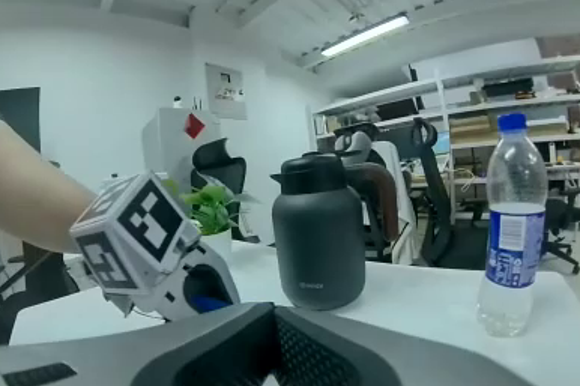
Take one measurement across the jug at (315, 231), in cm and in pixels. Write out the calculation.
Actual size ~ 11.9 cm
Edge pixels: (275, 236), (362, 227)
Apparent size = sqrt((362 - 275)**2 + (236 - 227)**2) = 87 px
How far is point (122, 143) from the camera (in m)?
1.643
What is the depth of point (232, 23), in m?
2.327
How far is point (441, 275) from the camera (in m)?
0.318
